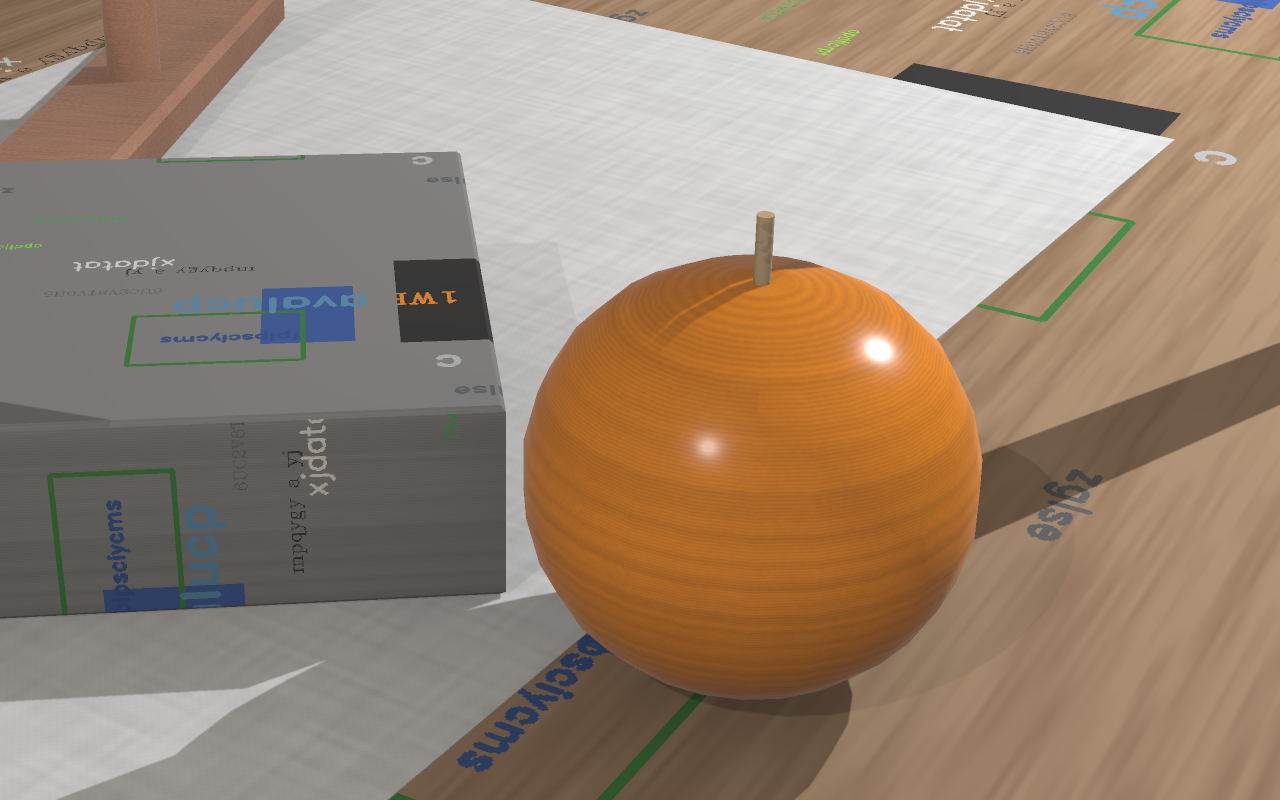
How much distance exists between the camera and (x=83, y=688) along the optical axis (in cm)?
32.2

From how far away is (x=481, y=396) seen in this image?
0.335m

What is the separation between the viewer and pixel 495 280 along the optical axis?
0.455m

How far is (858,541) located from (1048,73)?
1.052 feet

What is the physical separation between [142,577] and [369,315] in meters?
0.057

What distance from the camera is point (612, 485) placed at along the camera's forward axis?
11.60 inches

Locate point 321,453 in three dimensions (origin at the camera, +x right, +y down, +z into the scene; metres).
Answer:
(-0.048, 0.008, 0.331)

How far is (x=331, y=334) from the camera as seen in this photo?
1.157 feet

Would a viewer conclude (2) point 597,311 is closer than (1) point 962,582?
Yes

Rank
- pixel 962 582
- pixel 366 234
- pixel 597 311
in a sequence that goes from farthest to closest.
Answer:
pixel 366 234, pixel 962 582, pixel 597 311

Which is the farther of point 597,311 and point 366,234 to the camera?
point 366,234

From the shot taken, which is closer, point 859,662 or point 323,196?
point 859,662

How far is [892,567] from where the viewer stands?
29.6 cm

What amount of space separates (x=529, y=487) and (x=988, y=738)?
0.075 meters

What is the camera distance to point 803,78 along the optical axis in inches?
22.60

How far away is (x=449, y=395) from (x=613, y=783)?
0.218ft

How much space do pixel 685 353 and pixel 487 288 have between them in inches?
6.32

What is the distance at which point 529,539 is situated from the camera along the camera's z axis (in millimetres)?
363

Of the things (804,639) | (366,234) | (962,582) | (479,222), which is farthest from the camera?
(479,222)

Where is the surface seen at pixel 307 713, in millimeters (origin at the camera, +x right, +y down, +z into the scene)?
(-48, 45, 318)

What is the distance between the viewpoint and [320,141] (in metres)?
0.524

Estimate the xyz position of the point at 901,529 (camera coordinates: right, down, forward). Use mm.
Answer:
(35, 17, 295)

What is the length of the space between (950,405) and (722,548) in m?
0.040
